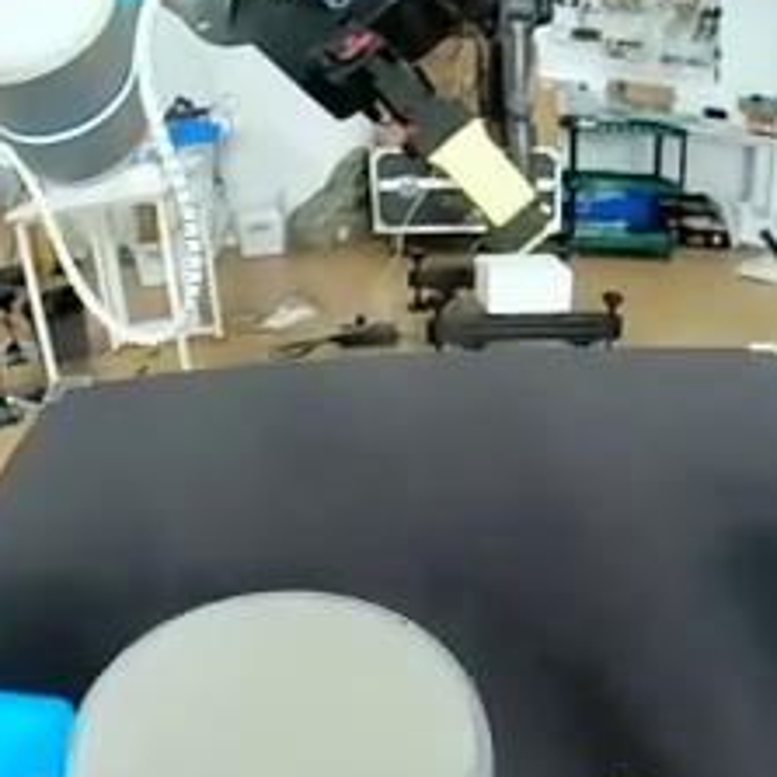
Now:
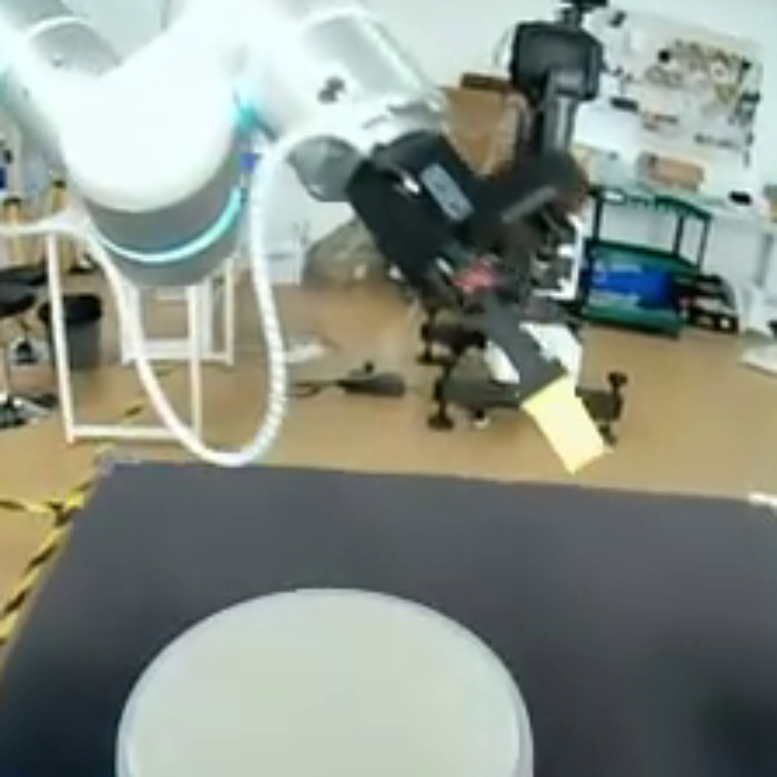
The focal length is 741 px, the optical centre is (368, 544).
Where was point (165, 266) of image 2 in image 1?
[69, 144]
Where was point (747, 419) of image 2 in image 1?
[750, 326]
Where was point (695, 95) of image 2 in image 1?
[655, 17]
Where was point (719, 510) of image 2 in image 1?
[720, 358]
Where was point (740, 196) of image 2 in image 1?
[715, 112]
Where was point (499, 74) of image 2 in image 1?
hidden
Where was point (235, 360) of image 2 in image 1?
[225, 332]
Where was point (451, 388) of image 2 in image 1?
[443, 328]
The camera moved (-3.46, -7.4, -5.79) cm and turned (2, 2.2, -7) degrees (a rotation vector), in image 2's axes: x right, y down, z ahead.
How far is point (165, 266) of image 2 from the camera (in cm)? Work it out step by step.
In image 1: (69, 144)
Lens distortion: too large to triangulate
Estimated depth ≈ 44.5 cm
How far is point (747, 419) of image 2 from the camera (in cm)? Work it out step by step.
In image 1: (750, 326)
Lens distortion: too large to triangulate
Estimated depth ≈ 282.3 cm
